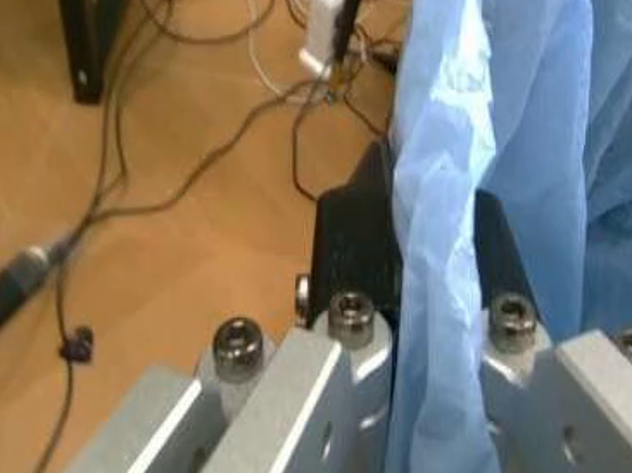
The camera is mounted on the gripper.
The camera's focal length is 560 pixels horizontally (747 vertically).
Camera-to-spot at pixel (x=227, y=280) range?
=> roughly 1047 millimeters
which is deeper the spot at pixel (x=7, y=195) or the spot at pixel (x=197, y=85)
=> the spot at pixel (x=197, y=85)
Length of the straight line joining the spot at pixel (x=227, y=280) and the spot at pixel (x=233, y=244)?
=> roughly 66 millimeters
